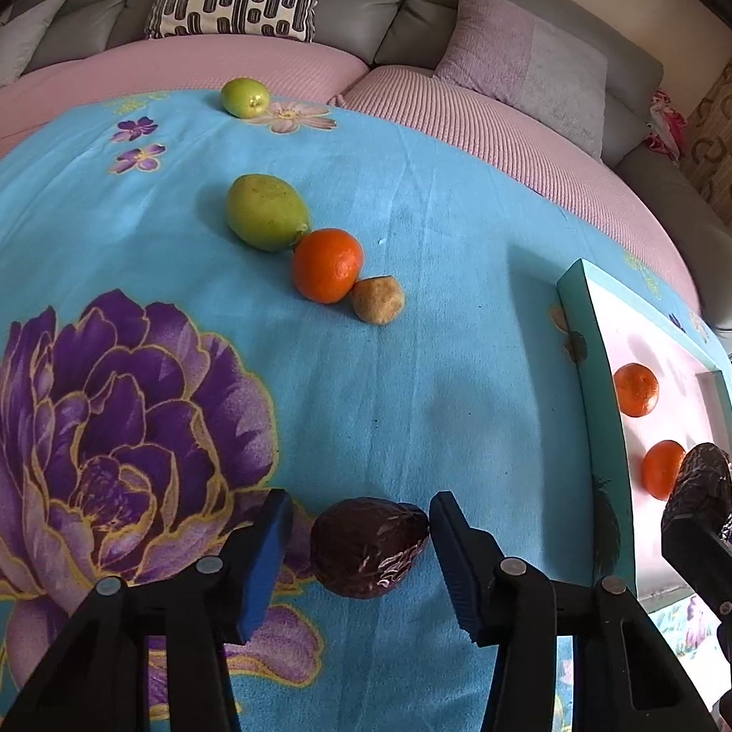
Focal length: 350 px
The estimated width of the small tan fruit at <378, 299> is twenty-four millimetres.
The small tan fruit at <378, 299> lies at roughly one hundred fifty millimetres from the camera.
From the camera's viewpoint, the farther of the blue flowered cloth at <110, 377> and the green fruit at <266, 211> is the green fruit.
